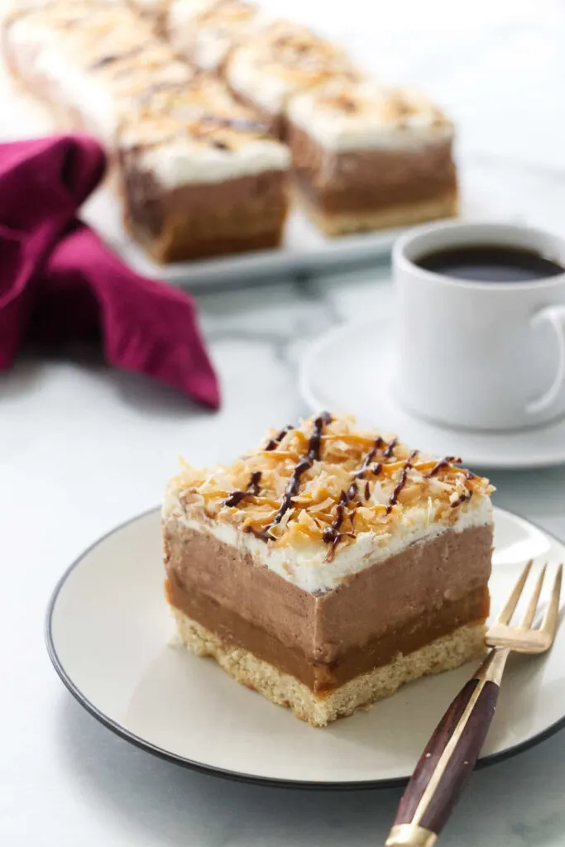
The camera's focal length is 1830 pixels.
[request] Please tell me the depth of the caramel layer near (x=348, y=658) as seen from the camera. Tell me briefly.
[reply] That's 52.0 centimetres.
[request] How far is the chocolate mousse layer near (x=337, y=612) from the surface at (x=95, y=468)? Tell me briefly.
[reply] That's roughly 20.3 centimetres.
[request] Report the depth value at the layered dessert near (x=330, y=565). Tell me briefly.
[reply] It's 50.0 centimetres away.
